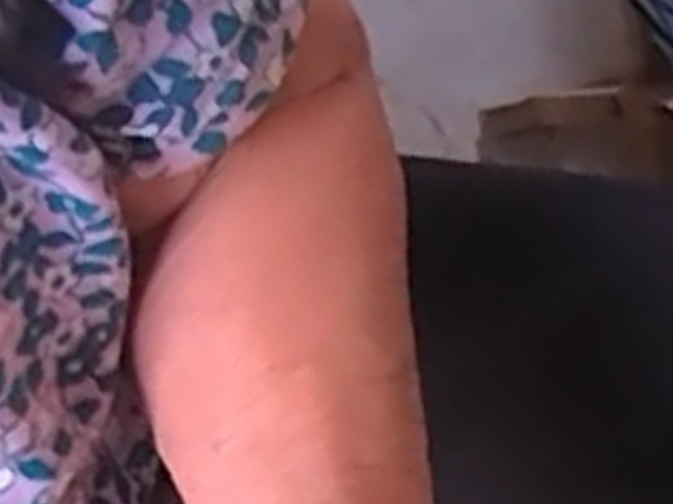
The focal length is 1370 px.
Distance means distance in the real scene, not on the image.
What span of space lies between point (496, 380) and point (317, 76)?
16.4cm

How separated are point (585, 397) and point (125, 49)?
9.25 inches

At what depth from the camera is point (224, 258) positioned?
313 millimetres

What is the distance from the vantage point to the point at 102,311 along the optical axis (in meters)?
0.310

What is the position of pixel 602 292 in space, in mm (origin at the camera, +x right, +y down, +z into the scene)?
(88, 13, 445)

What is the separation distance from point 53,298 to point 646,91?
66.0 centimetres

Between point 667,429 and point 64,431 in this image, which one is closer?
point 64,431

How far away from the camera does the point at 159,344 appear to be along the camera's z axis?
12.53 inches

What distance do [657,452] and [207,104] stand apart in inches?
8.65

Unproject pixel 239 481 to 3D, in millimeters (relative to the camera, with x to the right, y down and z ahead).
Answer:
(-20, 49, 294)

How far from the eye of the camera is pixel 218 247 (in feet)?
1.033

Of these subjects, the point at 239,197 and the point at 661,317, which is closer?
the point at 239,197

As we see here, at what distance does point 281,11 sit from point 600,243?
175mm

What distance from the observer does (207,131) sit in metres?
0.300

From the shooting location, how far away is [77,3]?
0.257 metres

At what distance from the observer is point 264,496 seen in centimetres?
28.9

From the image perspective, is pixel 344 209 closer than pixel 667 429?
Yes

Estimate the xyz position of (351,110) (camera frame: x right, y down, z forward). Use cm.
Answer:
(0.4, -3.5, 34.0)

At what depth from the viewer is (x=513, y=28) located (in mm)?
1125

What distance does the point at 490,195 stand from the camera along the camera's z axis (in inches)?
18.02

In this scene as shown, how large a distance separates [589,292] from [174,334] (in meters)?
0.179
